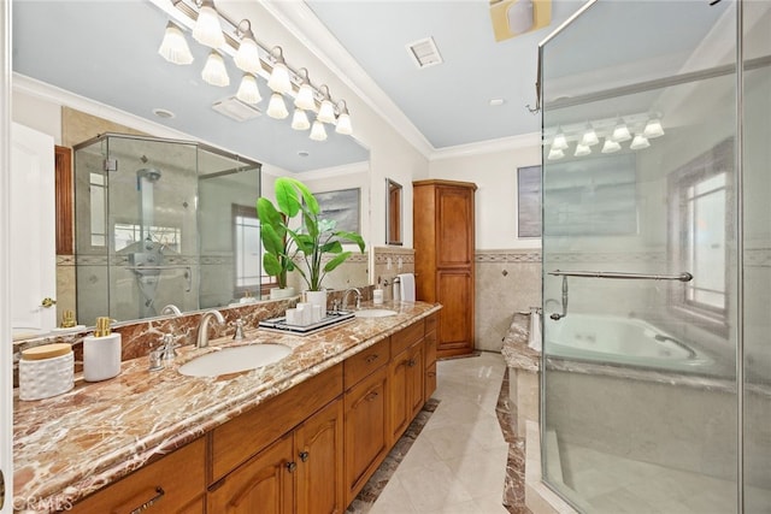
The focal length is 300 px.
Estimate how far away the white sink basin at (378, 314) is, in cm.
207.2
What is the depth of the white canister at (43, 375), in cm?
75.7
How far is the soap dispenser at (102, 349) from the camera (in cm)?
86.9
